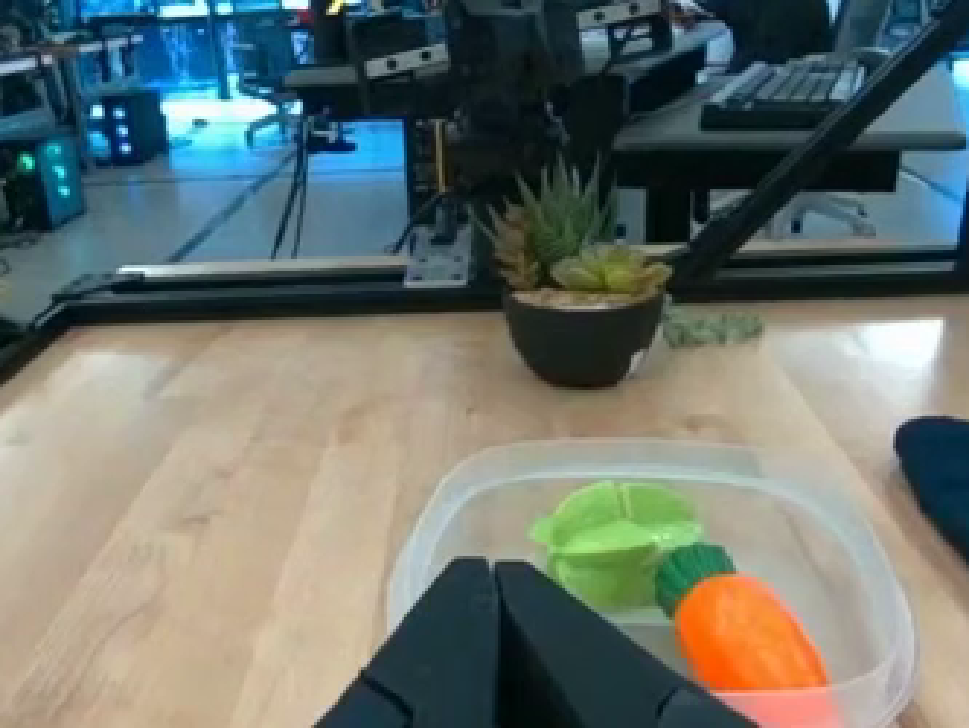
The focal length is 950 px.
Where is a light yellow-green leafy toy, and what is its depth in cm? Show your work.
Position in the image: (618, 525)
Edge pixels: (568, 497), (656, 569)
Size in pixels = √((656 − 568)² + (569 − 497)²) = 114 px
Physical size ≈ 4.5 cm
Distance = focal length × physical size / size in pixels = 950 × 4.5 / 114 = 37.5 cm
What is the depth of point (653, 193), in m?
1.076
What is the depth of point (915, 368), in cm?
59.3
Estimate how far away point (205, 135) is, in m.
5.128
